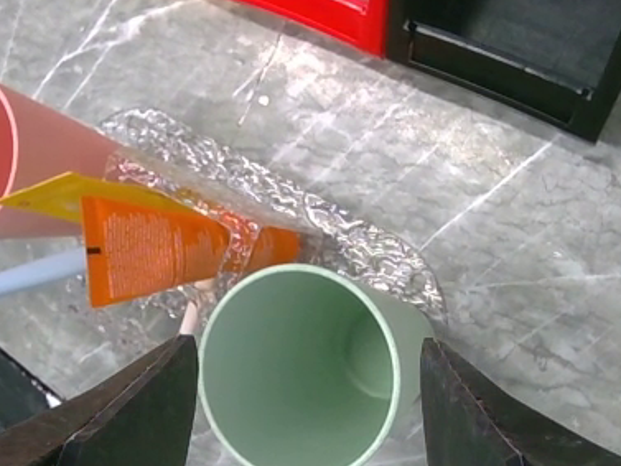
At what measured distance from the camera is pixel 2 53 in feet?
1.70

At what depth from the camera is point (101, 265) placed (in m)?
0.27

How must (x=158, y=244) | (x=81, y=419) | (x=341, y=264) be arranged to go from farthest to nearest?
(x=341, y=264) → (x=158, y=244) → (x=81, y=419)

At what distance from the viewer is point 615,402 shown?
0.32m

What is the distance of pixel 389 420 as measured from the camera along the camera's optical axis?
0.23 meters

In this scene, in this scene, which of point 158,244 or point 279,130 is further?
point 279,130

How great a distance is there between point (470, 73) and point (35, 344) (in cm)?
36.3

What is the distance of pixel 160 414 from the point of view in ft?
0.38

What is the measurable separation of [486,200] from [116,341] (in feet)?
0.88

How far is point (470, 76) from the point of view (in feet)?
1.10

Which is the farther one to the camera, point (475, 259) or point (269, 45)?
point (269, 45)

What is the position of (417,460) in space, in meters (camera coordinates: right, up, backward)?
(0.061, -0.130, -0.361)

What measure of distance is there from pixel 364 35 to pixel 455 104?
0.210ft

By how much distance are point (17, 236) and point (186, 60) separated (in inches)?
6.53

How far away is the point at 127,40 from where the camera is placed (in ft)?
1.53

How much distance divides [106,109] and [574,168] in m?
0.32

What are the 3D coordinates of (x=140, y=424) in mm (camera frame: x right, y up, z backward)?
(-28, -31, -104)

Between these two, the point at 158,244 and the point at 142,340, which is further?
the point at 142,340

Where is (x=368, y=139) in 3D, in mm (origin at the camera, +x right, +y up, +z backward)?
(34, 55, -389)

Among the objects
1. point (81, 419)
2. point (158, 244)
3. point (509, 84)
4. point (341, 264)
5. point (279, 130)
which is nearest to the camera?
point (81, 419)

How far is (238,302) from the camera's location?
0.27 meters

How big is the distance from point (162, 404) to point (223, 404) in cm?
16.2

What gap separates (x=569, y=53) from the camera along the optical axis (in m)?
0.34
